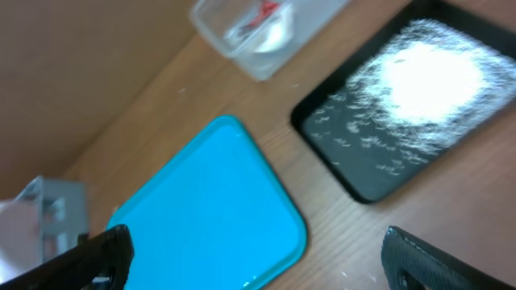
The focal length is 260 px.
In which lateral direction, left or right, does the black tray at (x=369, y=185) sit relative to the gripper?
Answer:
right
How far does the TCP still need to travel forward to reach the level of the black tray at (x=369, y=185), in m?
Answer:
0.237
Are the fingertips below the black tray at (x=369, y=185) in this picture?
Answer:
yes
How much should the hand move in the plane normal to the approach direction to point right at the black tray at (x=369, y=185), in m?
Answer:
0.158 to the right, 0.134 down
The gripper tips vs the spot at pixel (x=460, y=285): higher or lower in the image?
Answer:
higher
